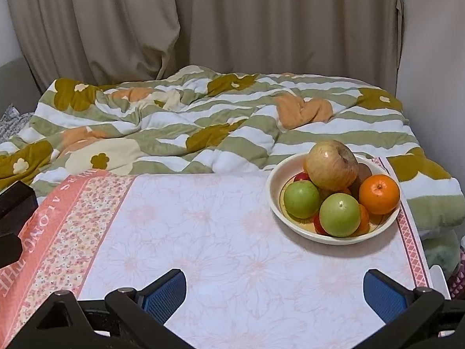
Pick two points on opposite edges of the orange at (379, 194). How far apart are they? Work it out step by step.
Real span ≈ 5.8 cm
Edges: (366, 178), (392, 211)
Apparent span = √((392 - 366)² + (211 - 178)²) = 42 px
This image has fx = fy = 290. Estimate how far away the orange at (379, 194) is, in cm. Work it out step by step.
Distance = focal length · real span / apparent span = 290 · 5.8 / 42 = 40.0 cm
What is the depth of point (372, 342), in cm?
6.3
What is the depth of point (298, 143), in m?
0.916
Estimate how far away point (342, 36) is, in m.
1.312
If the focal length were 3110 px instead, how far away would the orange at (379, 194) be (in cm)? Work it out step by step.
Distance = focal length · real span / apparent span = 3110 · 5.8 / 42 = 429.5 cm
